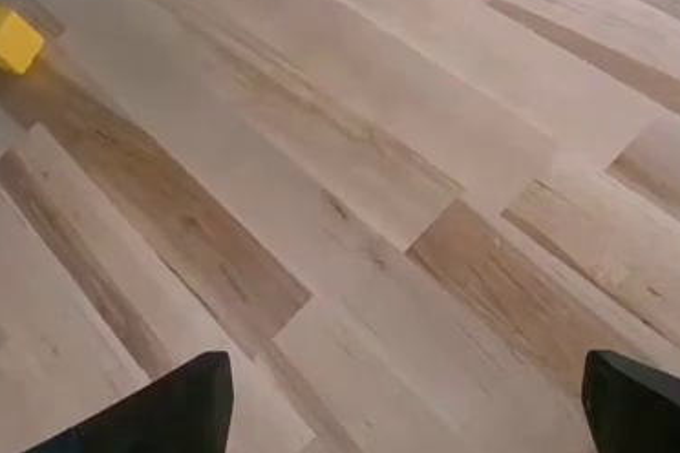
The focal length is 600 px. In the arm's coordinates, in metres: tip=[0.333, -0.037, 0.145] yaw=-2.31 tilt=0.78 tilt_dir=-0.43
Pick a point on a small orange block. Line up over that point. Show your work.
Small orange block: pixel (8, 42)
Going straight down, the gripper lands at: (490, 446)
Offset right in the picture ~ -0.289 m
Offset up in the picture ~ 0.258 m
Picture right, in the arm's axes = (cos(yaw), sin(yaw)) = (cos(-2.31), sin(-2.31)) = (-0.674, -0.739)
Picture up, in the arm's axes = (-sin(yaw), cos(yaw)) = (0.739, -0.674)
Move = offset right * picture right + offset up * picture up = -0.289 * (-0.674, -0.739) + 0.258 * (0.739, -0.674) = (0.385, 0.040) m
Goal = tip + move = (0.333, -0.037) + (0.385, 0.040) = (0.718, 0.003) m
Length of the move = sqrt(0.385**2 + 0.040**2) = 0.387 m
Lined up already (within 0.02 m)? 0.387 >= 0.02, so no
